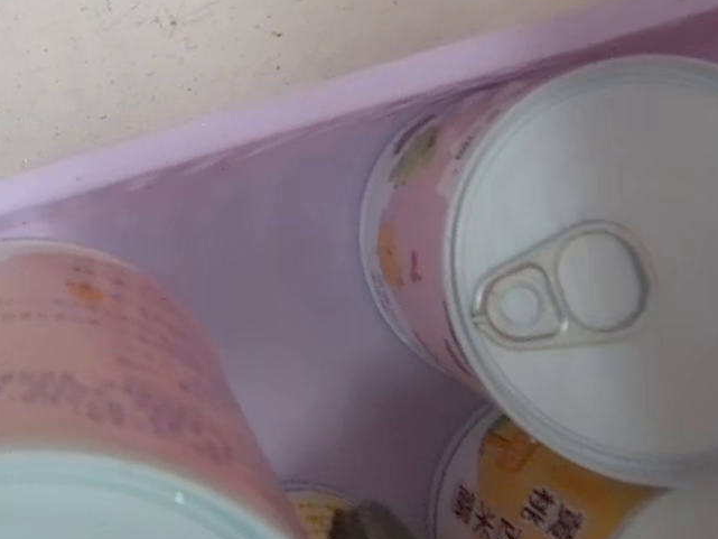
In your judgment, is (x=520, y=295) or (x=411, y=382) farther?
(x=411, y=382)

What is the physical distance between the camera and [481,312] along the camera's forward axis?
0.175m

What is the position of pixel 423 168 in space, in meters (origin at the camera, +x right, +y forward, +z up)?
(0.014, 0.192, 0.022)

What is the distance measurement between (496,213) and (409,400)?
3.02 inches

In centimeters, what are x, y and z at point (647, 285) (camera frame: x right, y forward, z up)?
(5.2, 18.4, -0.1)

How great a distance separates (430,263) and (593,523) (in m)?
0.056

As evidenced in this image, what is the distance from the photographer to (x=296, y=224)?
0.733 ft

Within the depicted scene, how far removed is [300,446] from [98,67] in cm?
11.3

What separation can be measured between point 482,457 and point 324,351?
4.3 centimetres

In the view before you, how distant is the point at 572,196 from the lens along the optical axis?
180mm

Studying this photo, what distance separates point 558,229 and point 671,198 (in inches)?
0.87

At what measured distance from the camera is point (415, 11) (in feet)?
0.759

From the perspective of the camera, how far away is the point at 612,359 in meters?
0.184

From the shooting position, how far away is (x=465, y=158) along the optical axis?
0.575ft

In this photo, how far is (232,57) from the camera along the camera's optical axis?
0.704 feet

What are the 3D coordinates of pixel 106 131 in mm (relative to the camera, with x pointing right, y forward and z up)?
(-67, 203, 34)

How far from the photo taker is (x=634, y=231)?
0.601 feet

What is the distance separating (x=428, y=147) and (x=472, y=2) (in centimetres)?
6.1

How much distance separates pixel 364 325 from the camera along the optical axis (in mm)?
232
